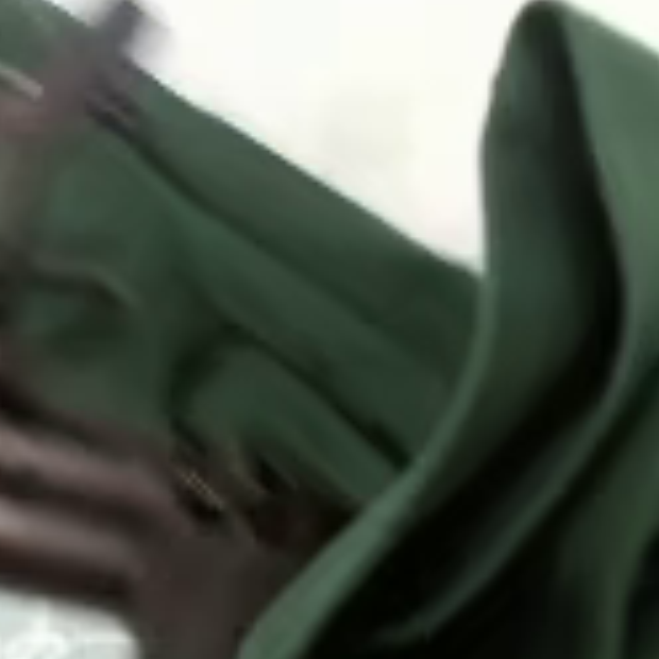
The spot at (635, 29) and the spot at (326, 130): distance?
(A) 4.6 inches (B) 6.6 inches
(A) 4.6 inches
The spot at (390, 172) and the spot at (364, 146): distance?
(A) 5.5 inches (B) 1.3 inches (C) 2.7 inches (D) 0.6 inches
(D) 0.6 inches
The spot at (401, 55) and the spot at (342, 98): distance?
(A) 1.1 inches (B) 0.1 inches (C) 0.3 inches (D) 0.5 inches
(A) 1.1 inches
From this vantage point, how far off is the spot at (252, 18)?
(A) 10.7 inches (B) 36.1 inches (C) 19.6 inches (D) 66.3 inches
(C) 19.6 inches
does the camera sit more than 8 inches from the spot at (635, 29)
(A) No (B) Yes
(B) Yes
Estimate depth: the spot at (390, 172).
(A) 71.9 inches (B) 9.0 inches (C) 18.0 inches (D) 36.0 inches
(C) 18.0 inches
